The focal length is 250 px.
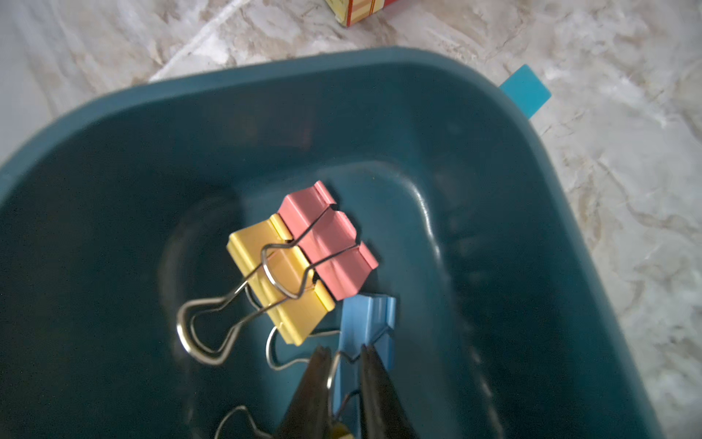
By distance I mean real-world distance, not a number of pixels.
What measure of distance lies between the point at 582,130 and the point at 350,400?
0.229m

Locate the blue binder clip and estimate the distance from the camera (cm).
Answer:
[367, 322], 11.0 cm

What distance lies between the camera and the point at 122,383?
83mm

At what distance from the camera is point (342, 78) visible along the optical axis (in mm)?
82

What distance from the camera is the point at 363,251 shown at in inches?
4.84

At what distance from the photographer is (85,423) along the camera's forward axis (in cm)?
6.9

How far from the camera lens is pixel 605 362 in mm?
80

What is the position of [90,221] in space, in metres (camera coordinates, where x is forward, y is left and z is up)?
(0.075, 0.078, -0.001)

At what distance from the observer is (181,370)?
4.18 inches

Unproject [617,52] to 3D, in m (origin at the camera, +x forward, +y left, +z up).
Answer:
(0.201, -0.222, 0.126)

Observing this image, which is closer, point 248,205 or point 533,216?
point 533,216

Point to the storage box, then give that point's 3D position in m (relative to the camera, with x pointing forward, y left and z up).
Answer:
(190, 87), at (0.068, 0.043, 0.034)

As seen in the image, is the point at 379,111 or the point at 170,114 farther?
the point at 379,111

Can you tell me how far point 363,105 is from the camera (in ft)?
0.317

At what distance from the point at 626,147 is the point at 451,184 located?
6.77 inches

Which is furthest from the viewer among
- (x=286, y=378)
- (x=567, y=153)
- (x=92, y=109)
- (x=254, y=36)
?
(x=567, y=153)

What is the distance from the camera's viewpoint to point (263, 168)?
0.118 metres

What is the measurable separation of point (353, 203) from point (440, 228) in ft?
0.164

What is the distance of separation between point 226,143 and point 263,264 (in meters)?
0.046
